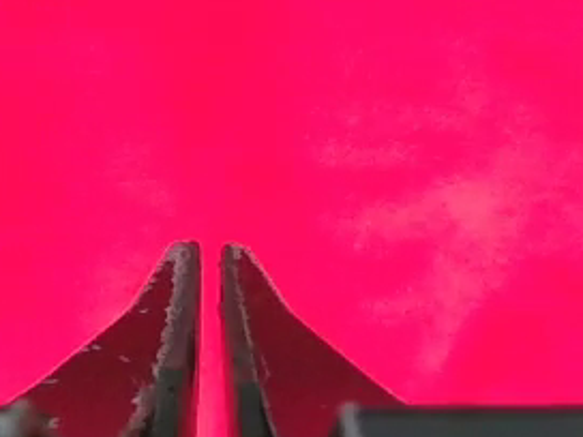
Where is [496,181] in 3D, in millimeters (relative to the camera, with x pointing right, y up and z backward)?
(46, 9, -194)

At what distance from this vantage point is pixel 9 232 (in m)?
0.184

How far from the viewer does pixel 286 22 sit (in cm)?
17.7

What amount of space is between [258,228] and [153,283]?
2.77 inches

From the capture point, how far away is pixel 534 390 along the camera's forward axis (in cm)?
21.0

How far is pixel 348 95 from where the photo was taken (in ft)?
0.599

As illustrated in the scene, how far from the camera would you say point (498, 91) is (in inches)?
7.26

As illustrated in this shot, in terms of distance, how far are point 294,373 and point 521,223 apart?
12.2 centimetres

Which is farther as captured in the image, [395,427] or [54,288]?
[54,288]

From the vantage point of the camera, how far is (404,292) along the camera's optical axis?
202 millimetres

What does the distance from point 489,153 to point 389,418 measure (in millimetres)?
162

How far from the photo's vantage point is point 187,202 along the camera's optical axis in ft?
0.617

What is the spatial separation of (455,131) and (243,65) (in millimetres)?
49

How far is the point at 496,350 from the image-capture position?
20.8 cm

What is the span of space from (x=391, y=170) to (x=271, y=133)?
0.028m

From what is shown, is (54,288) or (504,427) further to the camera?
(54,288)

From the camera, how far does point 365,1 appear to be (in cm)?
17.6

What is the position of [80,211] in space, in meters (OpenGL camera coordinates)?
(-0.047, 0.002, -0.185)

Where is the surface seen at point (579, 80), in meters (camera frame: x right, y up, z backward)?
(0.061, 0.030, -0.184)

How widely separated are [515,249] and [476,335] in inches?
0.89
